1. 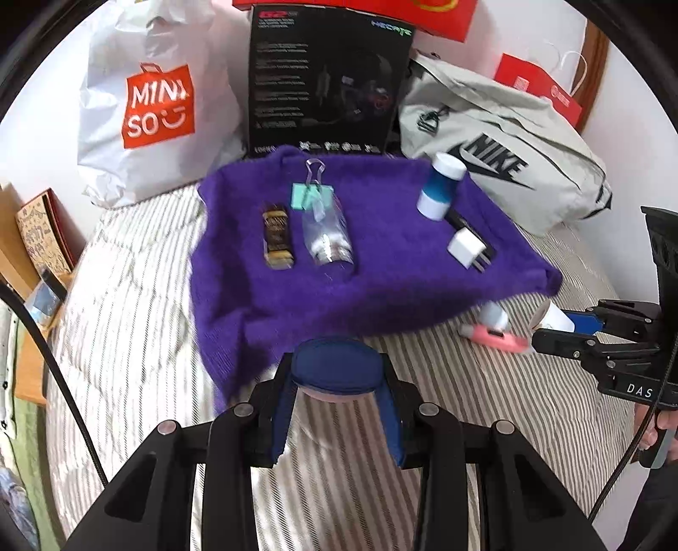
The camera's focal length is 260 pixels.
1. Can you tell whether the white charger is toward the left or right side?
right
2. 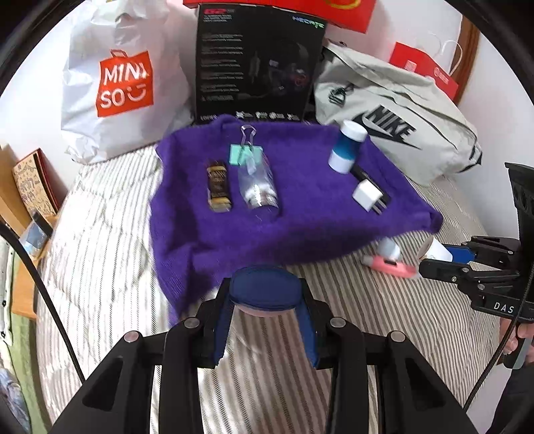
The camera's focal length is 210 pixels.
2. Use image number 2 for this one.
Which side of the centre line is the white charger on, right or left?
right
